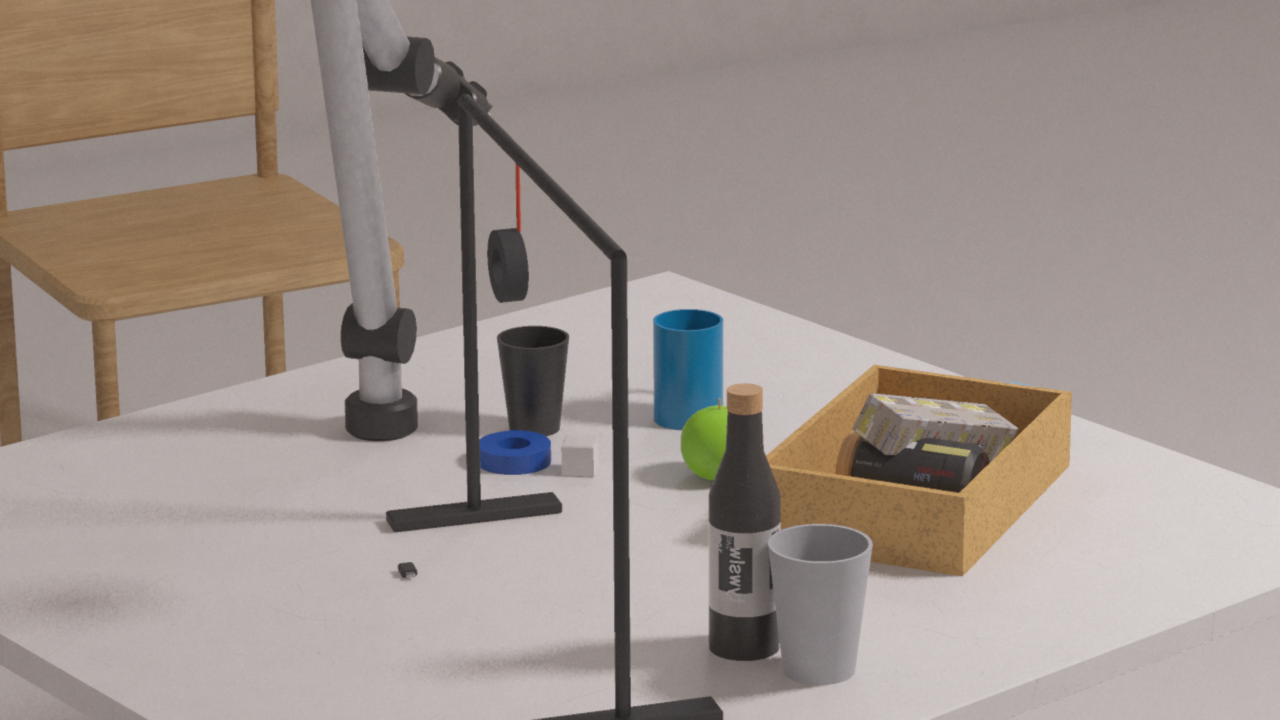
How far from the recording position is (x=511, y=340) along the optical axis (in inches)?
145.01

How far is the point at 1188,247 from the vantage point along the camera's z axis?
20.486ft

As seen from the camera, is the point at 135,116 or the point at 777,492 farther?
the point at 135,116

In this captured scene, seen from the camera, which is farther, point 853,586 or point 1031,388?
point 1031,388

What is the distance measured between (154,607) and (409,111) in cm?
386.0

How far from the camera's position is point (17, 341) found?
582.8 centimetres

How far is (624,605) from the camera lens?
2.987 m

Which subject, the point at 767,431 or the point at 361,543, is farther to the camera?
the point at 767,431

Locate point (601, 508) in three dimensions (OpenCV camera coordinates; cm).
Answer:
(-3.6, 13.7, 348.7)

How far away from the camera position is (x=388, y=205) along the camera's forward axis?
21.337ft

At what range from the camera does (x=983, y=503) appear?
131.98 inches

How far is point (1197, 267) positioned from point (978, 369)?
2.088 feet

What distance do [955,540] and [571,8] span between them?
396.6 cm

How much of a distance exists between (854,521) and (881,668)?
0.801ft

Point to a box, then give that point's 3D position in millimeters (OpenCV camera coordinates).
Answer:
[931,421], at (265, 56, 3426)

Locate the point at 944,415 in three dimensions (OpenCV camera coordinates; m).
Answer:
(0.280, 0.051, 3.459)

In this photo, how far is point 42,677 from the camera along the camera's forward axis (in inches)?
124.90

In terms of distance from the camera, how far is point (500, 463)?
11.707 feet
